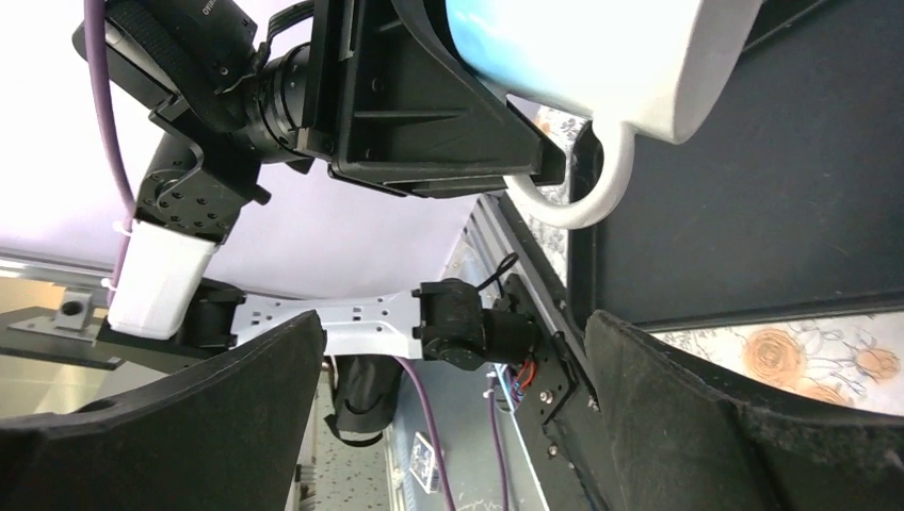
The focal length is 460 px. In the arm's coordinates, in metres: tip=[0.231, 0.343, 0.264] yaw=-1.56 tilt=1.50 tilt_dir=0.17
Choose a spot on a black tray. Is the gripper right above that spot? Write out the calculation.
Black tray: at (752, 233)
Where the gripper would land: (893, 395)
Gap right in the image ≈ -0.036 m
Gap up in the image ≈ 0.124 m
Image right, in the arm's axes = (cos(yaw), sin(yaw)) = (cos(-1.56), sin(-1.56)) = (0.011, -1.000)
Image up, in the arm's axes = (-sin(yaw), cos(yaw)) = (1.000, 0.011)
Move = gap right * image right + gap up * image up = -0.036 * (0.011, -1.000) + 0.124 * (1.000, 0.011) = (0.124, 0.037) m
Goal = tip + move = (0.231, 0.343) + (0.124, 0.037) = (0.355, 0.380) m
Distance to move = sqrt(0.124^2 + 0.037^2) = 0.129 m
Lined up (within 0.02 m)? 0.129 >= 0.02, so no
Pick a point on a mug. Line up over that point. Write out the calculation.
Mug: at (623, 61)
Where the gripper would land: (893, 395)
Gap right in the image ≈ 0.070 m (as if seen from straight overhead; perspective puts the point's pixel left of the landing spot)
Gap up in the image ≈ 0.055 m
Image right, in the arm's axes = (cos(yaw), sin(yaw)) = (cos(-1.56), sin(-1.56)) = (0.011, -1.000)
Image up, in the arm's axes = (-sin(yaw), cos(yaw)) = (1.000, 0.011)
Move = gap right * image right + gap up * image up = 0.070 * (0.011, -1.000) + 0.055 * (1.000, 0.011) = (0.056, -0.069) m
Goal = tip + move = (0.231, 0.343) + (0.056, -0.069) = (0.287, 0.274) m
Distance to move = sqrt(0.056^2 + (-0.069)^2) = 0.089 m
Already lined up (within 0.02 m)? 0.089 >= 0.02, so no
